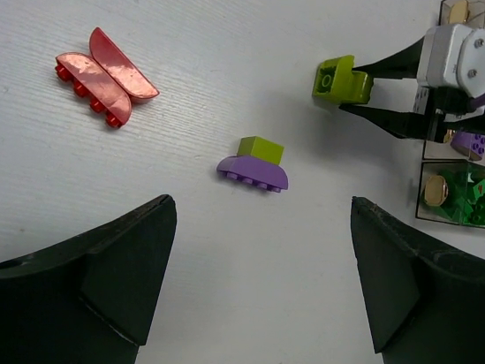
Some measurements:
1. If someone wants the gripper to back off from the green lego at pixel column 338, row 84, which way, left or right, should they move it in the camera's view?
left
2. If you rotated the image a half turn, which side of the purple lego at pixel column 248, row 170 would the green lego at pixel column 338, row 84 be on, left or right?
left
